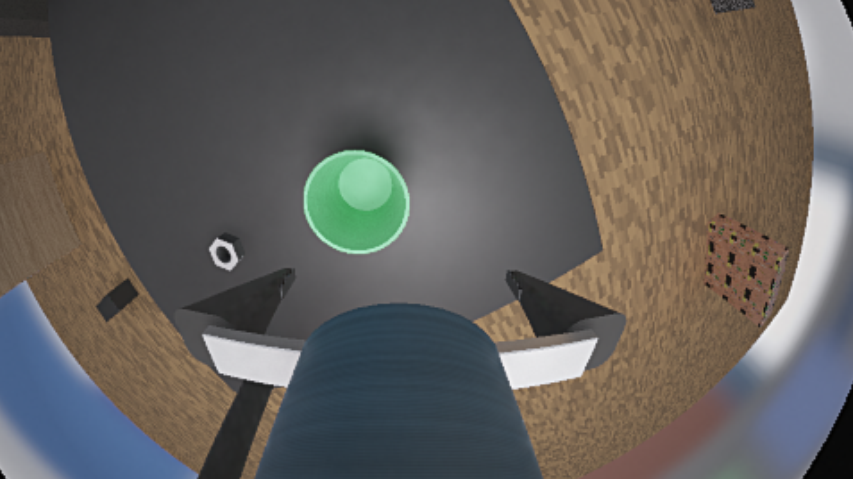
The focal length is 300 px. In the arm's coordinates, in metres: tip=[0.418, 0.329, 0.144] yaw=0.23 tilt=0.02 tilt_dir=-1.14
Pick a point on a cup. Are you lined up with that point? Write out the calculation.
Cup: pixel (356, 202)
Where the gripper would land: (401, 199)
Offset right in the image ≈ -0.048 m
Offset up in the image ≈ -0.019 m
Image right, in the arm's axes = (cos(yaw), sin(yaw)) = (cos(0.23), sin(0.23)) = (0.974, 0.228)
Image up, in the arm's axes = (-sin(yaw), cos(yaw)) = (-0.228, 0.974)
Move = offset right · image right + offset up · image up = -0.048 · (0.974, 0.228) + (-0.019) · (-0.228, 0.974) = (-0.042, -0.029) m
Target = tip + move = (0.418, 0.329) + (-0.042, -0.029) = (0.376, 0.300) m
Length of the move = √((-0.042)² + (-0.029)²) = 0.051 m
Lined up (within 0.02 m)? 0.051 ≥ 0.02, so no
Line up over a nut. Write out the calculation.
Nut: pixel (224, 254)
Where the gripper would land: (401, 199)
Offset right in the image ≈ -0.228 m
Offset up in the image ≈ -0.089 m
Image right, in the arm's axes = (cos(yaw), sin(yaw)) = (cos(0.23), sin(0.23)) = (0.974, 0.228)
Image up, in the arm's axes = (-sin(yaw), cos(yaw)) = (-0.228, 0.974)
Move = offset right · image right + offset up · image up = -0.228 · (0.974, 0.228) + (-0.089) · (-0.228, 0.974) = (-0.202, -0.139) m
Target = tip + move = (0.418, 0.329) + (-0.202, -0.139) = (0.216, 0.190) m
Length of the move = √((-0.202)² + (-0.139)²) = 0.245 m
Lined up before the move (within 0.02 m)? 0.245 ≥ 0.02, so no
